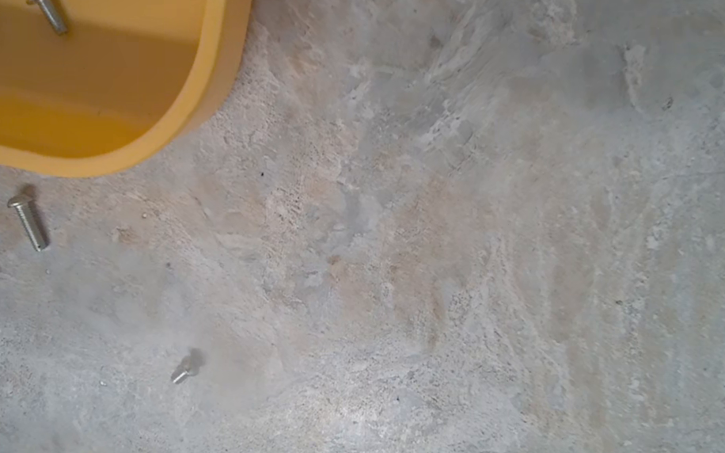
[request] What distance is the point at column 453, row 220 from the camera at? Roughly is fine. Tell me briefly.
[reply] Around 23 centimeters.
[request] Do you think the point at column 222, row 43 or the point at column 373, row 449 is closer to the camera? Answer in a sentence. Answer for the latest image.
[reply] The point at column 222, row 43 is closest.
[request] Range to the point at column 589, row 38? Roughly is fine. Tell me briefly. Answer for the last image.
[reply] 21 centimeters, roughly.
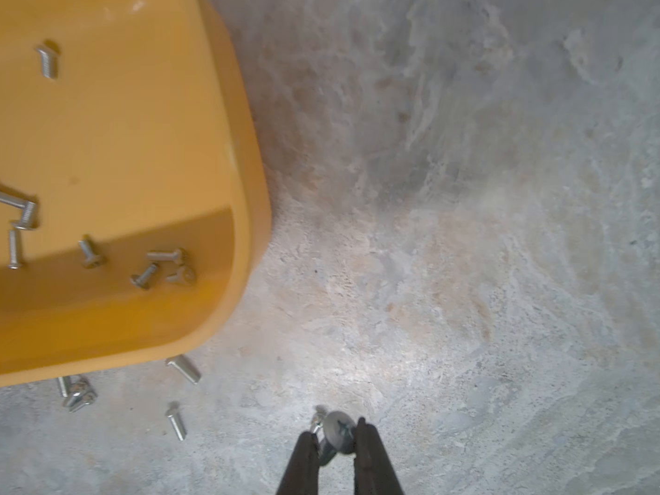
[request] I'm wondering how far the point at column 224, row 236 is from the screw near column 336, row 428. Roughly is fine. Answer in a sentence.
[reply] My estimate is 12 centimeters.
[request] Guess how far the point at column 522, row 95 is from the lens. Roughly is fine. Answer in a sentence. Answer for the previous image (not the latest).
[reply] I'd say 22 centimeters.
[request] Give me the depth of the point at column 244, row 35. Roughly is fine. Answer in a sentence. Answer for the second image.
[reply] Its depth is about 17 centimeters.
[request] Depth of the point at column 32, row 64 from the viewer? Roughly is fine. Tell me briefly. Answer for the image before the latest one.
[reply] 23 centimeters, roughly.
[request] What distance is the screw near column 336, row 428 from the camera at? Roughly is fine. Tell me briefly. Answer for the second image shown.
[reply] 9 centimeters, roughly.
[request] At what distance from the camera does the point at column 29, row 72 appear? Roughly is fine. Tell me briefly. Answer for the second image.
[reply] Approximately 18 centimeters.
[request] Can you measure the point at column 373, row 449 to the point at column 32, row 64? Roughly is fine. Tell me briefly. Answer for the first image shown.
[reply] Around 22 centimeters, point to point.
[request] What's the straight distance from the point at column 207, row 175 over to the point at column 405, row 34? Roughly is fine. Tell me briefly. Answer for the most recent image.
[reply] Approximately 12 centimeters.
